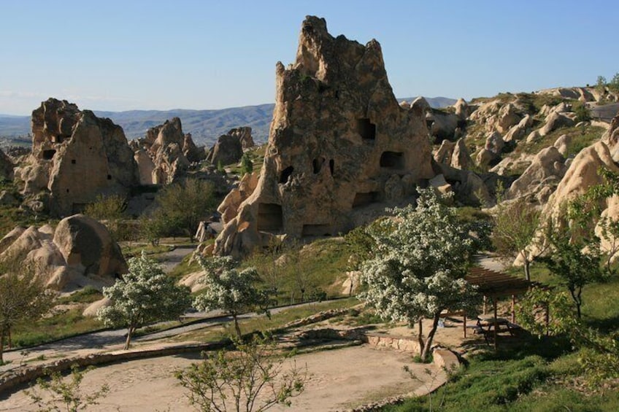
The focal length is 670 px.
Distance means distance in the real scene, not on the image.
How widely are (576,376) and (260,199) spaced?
31.6m

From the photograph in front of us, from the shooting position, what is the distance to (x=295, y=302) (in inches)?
1363

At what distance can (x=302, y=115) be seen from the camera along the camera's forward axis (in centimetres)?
4662

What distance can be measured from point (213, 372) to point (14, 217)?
57419 mm

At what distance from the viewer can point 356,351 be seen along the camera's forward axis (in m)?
22.8

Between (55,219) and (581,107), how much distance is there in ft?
198

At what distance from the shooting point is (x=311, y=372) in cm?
1994

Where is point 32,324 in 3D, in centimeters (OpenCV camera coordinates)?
(-1180, 504, 2856)

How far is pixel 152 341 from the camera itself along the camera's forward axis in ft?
90.5

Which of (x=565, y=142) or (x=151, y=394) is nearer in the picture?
(x=151, y=394)

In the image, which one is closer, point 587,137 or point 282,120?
point 282,120

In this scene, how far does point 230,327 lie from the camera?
2855cm

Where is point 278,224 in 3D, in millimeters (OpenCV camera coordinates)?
(-2192, 1290, 47375)

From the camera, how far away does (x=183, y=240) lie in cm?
6197

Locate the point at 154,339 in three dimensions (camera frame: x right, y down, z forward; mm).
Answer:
(-6529, 5623, 28219)

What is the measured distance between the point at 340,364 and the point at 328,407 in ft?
14.6

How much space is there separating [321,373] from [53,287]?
968 inches

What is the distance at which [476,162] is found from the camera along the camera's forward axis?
238 ft

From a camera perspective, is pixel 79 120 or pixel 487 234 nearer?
pixel 487 234

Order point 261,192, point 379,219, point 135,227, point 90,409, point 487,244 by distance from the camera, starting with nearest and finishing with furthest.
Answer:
point 90,409 → point 487,244 → point 379,219 → point 261,192 → point 135,227

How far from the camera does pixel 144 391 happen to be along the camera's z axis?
19.0 m

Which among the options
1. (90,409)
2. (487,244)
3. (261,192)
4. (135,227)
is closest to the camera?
(90,409)

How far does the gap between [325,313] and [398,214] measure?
28.2ft
